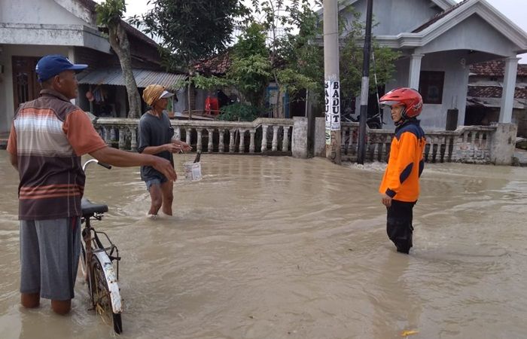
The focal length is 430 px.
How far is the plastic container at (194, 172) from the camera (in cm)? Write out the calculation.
Edges: (192, 161), (192, 181)
Physical size ≈ 23.1 cm
Size in the image = 181 - 161 = 20 px
Distance from the camera = focal length · physical size / size in the image = 430 · 23.1 / 20 = 496.6 cm
